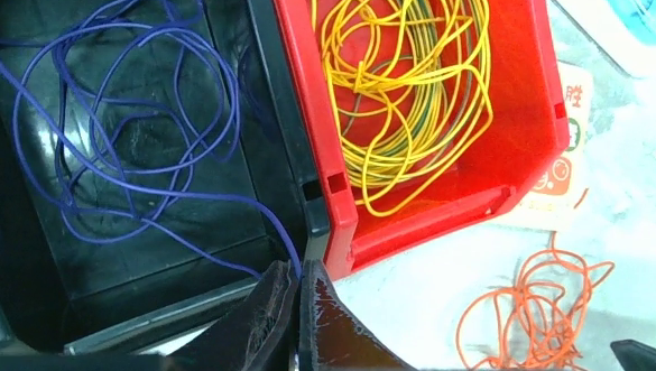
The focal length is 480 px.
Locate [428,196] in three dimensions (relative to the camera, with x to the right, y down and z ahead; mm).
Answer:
(53, 6, 256)

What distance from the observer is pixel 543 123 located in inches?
8.71

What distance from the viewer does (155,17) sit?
8.76 inches

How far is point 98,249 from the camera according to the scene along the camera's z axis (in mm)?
224

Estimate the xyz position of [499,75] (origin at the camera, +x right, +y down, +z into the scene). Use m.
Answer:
(0.082, -0.053, 0.232)

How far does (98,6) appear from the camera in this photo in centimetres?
21.4

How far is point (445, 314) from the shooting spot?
0.989ft

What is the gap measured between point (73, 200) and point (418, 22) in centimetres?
19.4

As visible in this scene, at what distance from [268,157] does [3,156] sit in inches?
4.21

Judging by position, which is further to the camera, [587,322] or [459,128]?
[587,322]

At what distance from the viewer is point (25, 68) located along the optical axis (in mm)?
207

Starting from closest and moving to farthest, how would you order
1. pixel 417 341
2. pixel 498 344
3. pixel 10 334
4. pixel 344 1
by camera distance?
pixel 10 334, pixel 344 1, pixel 417 341, pixel 498 344

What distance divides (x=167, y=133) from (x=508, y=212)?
203 mm

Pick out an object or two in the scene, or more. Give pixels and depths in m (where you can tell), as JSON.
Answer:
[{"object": "purple cable", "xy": [123, 118]}, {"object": "black bin", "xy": [146, 313], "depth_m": 0.198}, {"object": "yellow cable", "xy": [405, 63]}, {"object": "red bin", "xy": [450, 212], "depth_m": 0.247}]

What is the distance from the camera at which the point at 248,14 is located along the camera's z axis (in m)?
0.166

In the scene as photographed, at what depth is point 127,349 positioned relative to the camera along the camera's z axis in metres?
0.203

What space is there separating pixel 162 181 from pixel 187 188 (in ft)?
0.041

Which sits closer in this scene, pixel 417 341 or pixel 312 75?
pixel 312 75
